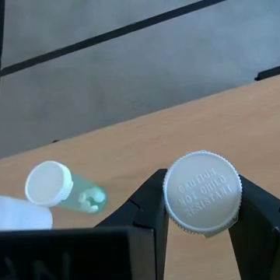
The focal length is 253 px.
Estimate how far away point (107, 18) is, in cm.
178.9
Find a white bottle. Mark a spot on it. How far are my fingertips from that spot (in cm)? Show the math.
Where the fingertips would meet: pixel (199, 186), depth ≈ 11.0 cm
White bottle: pixel (202, 193), depth ≈ 8.4 cm
Forward = object depth - fingertip depth = 8.4 - 11.0 = -2.6 cm
Right of the fingertips ≈ -0.1 cm
Down from the fingertips ≈ -0.2 cm
Total distance = √(forward² + right² + down²) = √((-2.6)² + (-0.1)² + (-0.2)²) = 2.6 cm
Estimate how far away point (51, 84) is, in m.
1.601
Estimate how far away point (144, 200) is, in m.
0.078
